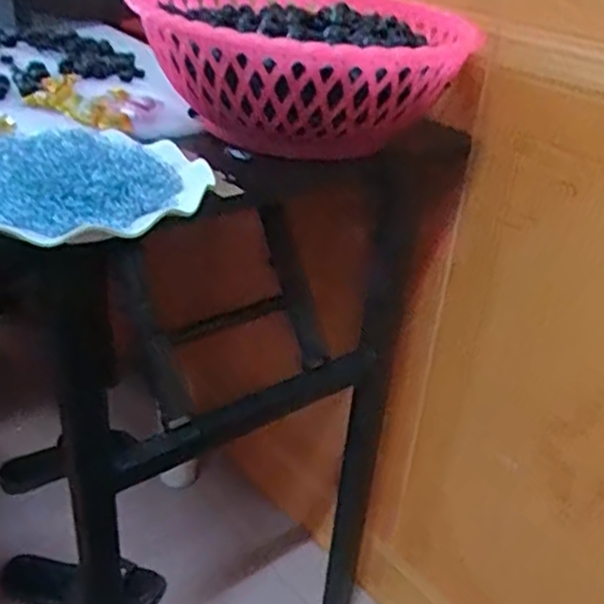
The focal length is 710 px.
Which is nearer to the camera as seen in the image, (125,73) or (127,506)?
(125,73)

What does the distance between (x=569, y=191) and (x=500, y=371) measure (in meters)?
0.25

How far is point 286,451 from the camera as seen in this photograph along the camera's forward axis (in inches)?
48.70

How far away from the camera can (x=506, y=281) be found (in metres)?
0.77

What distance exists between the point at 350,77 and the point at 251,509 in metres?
0.86

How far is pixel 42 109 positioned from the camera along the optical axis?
67.0 centimetres

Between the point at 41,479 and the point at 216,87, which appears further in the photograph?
the point at 41,479

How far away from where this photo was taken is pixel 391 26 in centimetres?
66.1

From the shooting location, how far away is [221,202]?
1.795 feet

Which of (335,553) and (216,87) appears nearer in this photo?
(216,87)

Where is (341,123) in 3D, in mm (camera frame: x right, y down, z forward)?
(31, -142, 580)

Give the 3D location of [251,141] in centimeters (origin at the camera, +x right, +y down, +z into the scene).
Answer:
(-4.3, -13.5, 61.3)

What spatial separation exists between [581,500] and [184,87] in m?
0.57

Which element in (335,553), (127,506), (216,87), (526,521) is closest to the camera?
(216,87)

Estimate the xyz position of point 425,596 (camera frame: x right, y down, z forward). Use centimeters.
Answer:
(17.9, 42.6, 100.7)

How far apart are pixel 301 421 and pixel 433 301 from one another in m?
0.46

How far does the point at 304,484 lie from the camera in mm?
1214

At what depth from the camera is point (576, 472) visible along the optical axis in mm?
735

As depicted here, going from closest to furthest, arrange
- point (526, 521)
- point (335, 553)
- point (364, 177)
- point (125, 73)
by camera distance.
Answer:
point (364, 177) < point (125, 73) < point (526, 521) < point (335, 553)

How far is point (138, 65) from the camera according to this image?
0.81 meters

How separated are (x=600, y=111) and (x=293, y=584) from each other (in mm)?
811

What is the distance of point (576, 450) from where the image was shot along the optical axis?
28.70 inches

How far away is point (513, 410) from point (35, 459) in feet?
2.76
